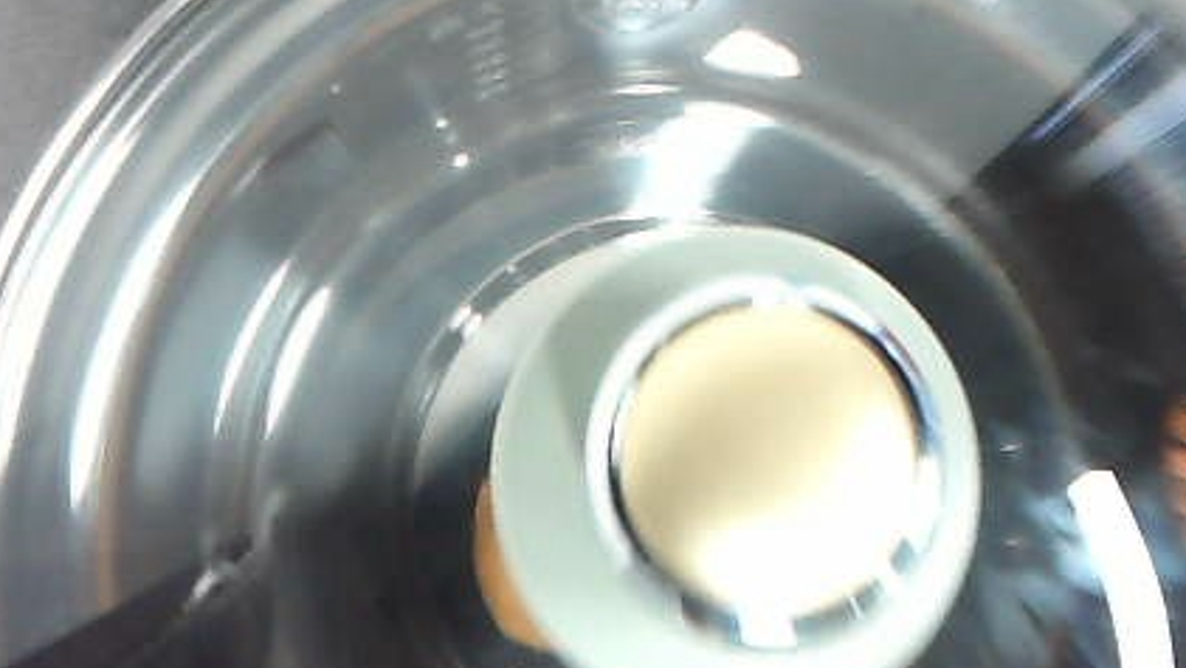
What's the minimum gripper opening that fits around the lid knob? (Unit: millimetres) Just the number.
39
Quick one: depth of the lid knob? (Unit: millimetres) Just the number.
162
